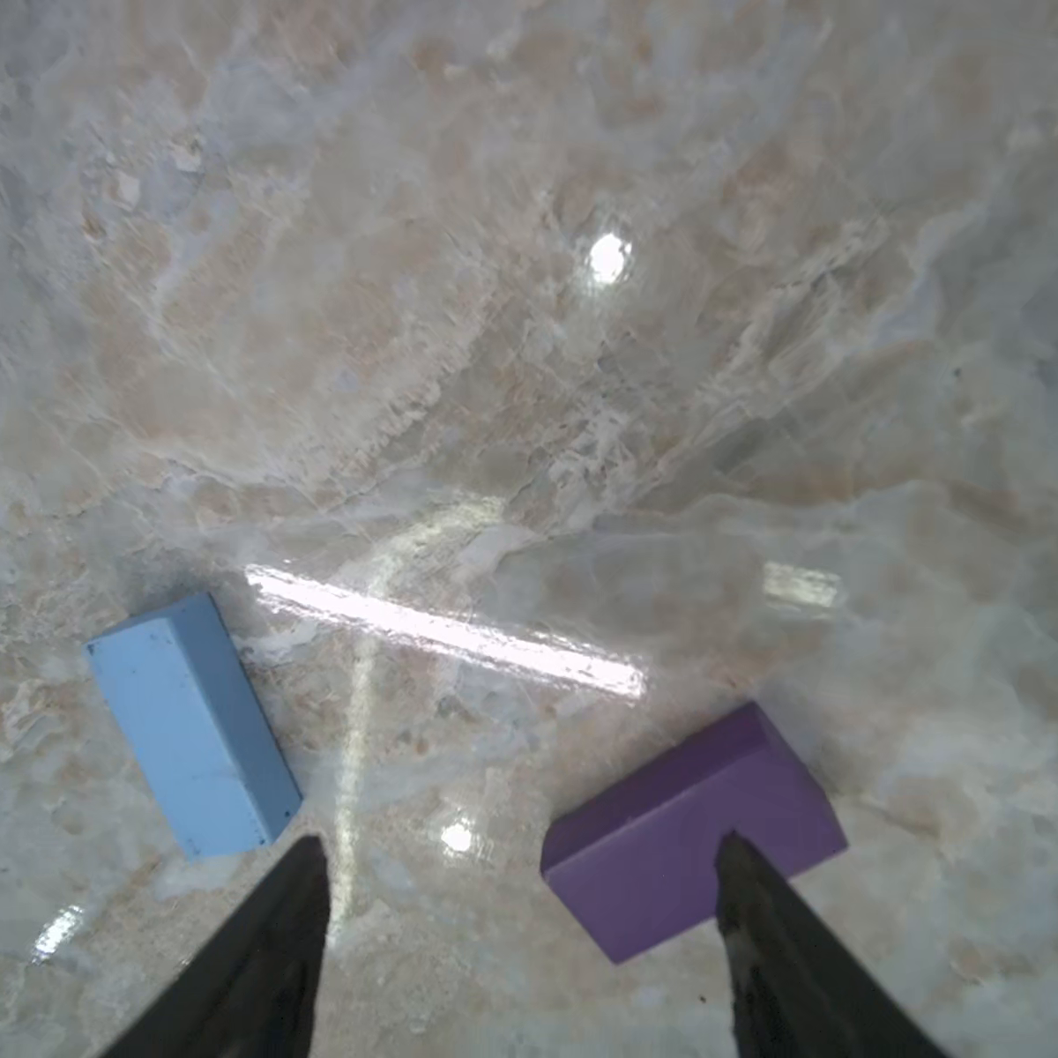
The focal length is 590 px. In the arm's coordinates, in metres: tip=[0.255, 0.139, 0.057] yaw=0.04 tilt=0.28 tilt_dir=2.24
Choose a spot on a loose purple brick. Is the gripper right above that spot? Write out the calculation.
Loose purple brick: pixel (685, 825)
Going straight down, the gripper lands at: (569, 703)
Gap right in the picture ≈ 0.027 m
Gap up in the picture ≈ -0.017 m
Picture right, in the arm's axes = (cos(yaw), sin(yaw)) = (cos(0.04), sin(0.04)) = (0.999, 0.040)
Picture up, in the arm's axes = (-sin(yaw), cos(yaw)) = (-0.040, 0.999)
Move = gap right × picture right + gap up × picture up = 0.027 × (0.999, 0.040) + (-0.017) × (-0.040, 0.999) = (0.028, -0.016) m
New position = tip + move = (0.255, 0.139) + (0.028, -0.016) = (0.283, 0.123) m
Length of the move = √(0.028² + (-0.016)²) = 0.032 m
Lined up (within 0.02 m)? 0.032 ≥ 0.02, so no
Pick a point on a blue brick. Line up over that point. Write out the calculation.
Blue brick: pixel (197, 724)
Going straight down, the gripper lands at: (569, 703)
Gap right in the picture ≈ -0.089 m
Gap up in the picture ≈ -0.006 m
Picture right, in the arm's axes = (cos(yaw), sin(yaw)) = (cos(0.04), sin(0.04)) = (0.999, 0.040)
Picture up, in the arm's axes = (-sin(yaw), cos(yaw)) = (-0.040, 0.999)
Move = gap right × picture right + gap up × picture up = -0.089 × (0.999, 0.040) + (-0.006) × (-0.040, 0.999) = (-0.089, -0.010) m
New position = tip + move = (0.255, 0.139) + (-0.089, -0.010) = (0.166, 0.129) m
Length of the move = √((-0.089)² + (-0.010)²) = 0.090 m
Lined up to begin with (within 0.02 m)? 0.090 ≥ 0.02, so no
